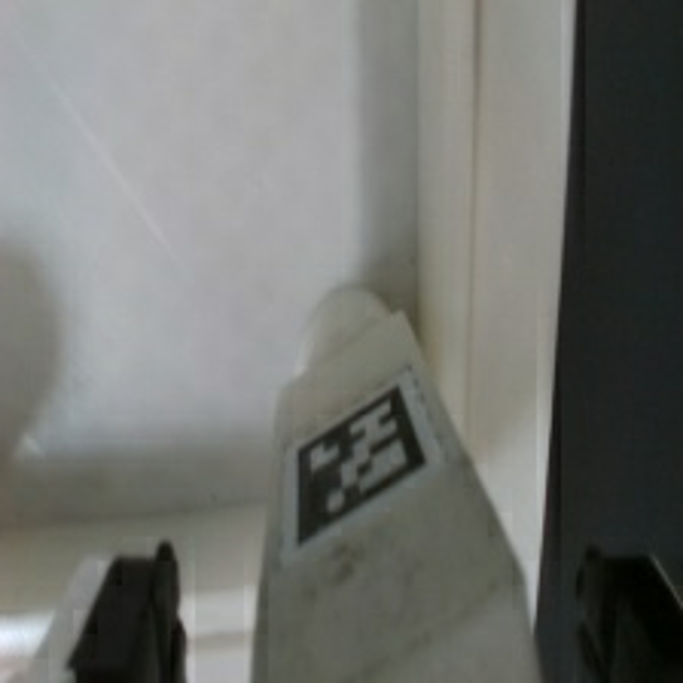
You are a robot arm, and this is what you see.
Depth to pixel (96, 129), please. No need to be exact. 0.12 m, roughly.
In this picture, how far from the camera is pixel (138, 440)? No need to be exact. Pixel (138, 440) sits about 0.14 m away.
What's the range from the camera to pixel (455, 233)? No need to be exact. 0.11 m.
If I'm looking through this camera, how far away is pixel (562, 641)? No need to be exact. Looks like 0.16 m.
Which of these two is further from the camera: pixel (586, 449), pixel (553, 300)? Pixel (586, 449) is deeper.
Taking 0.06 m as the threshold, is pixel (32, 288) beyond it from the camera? Yes.
